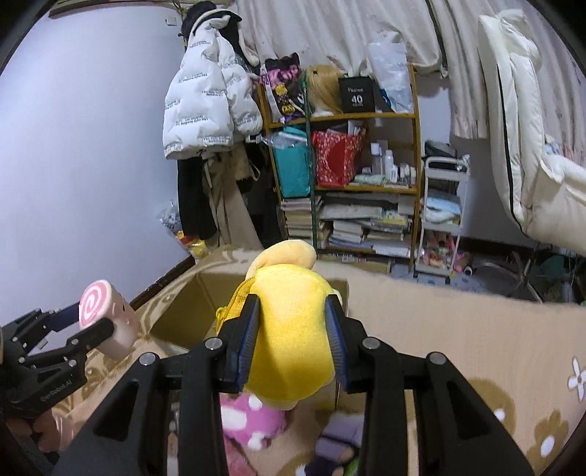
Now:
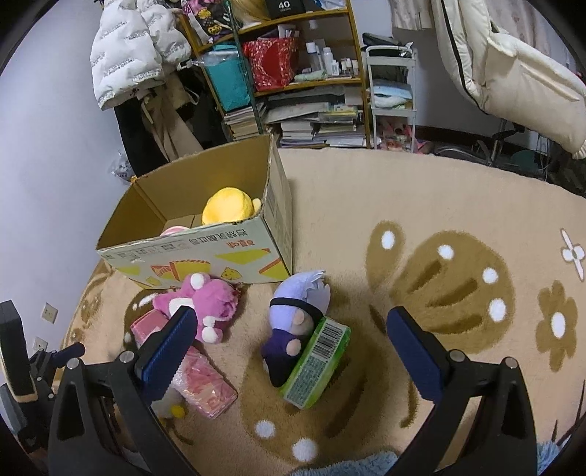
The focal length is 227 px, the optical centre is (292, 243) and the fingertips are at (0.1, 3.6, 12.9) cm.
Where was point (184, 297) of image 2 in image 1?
[237, 410]
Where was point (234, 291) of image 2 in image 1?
[286, 415]
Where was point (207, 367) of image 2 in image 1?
[244, 466]
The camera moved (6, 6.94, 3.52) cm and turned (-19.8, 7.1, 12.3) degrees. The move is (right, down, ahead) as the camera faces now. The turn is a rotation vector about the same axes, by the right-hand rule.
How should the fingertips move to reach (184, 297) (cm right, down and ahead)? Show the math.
Same point in image 1: (237, 410)
Lens distortion: too large to triangulate
Estimated depth ≈ 22.4 cm
Right of the camera ≈ -11.9 cm
Down from the camera ≈ 6.0 cm
Offset = (right, down, depth) - fingertips = (-11.9, 6.0, 22.4) - (0.1, 3.6, 12.9) = (-12.0, 2.4, 9.5) cm
Between the fingers? no
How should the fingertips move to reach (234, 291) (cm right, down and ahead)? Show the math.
Same point in image 1: (286, 415)
Lens distortion: too large to triangulate
Estimated depth ≈ 23.3 cm
Right of the camera ≈ -6.1 cm
Down from the camera ≈ 5.2 cm
Offset = (right, down, depth) - fingertips = (-6.1, 5.2, 23.3) - (0.1, 3.6, 12.9) = (-6.2, 1.6, 10.4) cm
Between the fingers? no
